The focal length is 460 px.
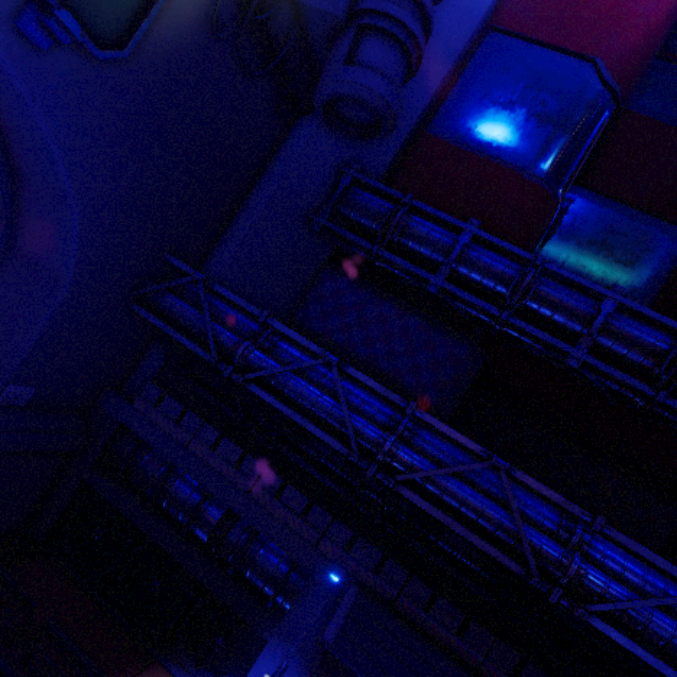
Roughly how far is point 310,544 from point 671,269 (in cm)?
2322

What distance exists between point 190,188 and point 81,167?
387 cm

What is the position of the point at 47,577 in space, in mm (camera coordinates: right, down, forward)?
(-9156, 7510, 13735)

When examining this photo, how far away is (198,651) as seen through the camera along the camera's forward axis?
13814mm

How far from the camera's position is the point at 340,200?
1808 cm

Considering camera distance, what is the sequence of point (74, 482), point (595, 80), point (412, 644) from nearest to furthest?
point (412, 644) → point (74, 482) → point (595, 80)

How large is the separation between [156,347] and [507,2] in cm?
2047

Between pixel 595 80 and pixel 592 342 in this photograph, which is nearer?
pixel 592 342

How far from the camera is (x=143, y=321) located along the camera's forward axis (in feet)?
51.4

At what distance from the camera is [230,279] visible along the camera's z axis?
16.9m

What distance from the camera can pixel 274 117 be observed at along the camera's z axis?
53.5ft

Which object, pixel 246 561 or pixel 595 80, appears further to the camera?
pixel 595 80

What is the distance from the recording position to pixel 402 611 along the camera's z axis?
41.0 ft

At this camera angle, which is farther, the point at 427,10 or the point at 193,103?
the point at 427,10

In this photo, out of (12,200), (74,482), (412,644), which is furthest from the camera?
(74,482)

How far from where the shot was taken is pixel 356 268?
19304 millimetres

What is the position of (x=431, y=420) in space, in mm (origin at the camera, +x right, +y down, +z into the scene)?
(2405, 2159, 12196)

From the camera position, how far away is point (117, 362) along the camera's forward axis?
15529 millimetres

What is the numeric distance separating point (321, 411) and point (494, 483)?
16.3ft

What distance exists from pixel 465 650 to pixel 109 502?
12021 mm

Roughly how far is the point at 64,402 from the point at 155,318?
400cm

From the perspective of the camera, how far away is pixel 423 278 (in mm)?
17502

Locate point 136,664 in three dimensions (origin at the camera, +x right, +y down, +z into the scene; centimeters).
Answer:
(-588, 949, 1278)
